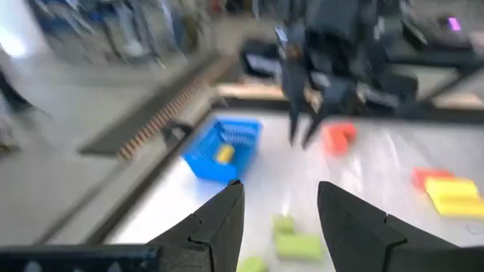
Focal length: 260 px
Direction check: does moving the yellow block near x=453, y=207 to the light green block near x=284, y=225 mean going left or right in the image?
left

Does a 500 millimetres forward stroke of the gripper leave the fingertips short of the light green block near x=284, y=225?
No.

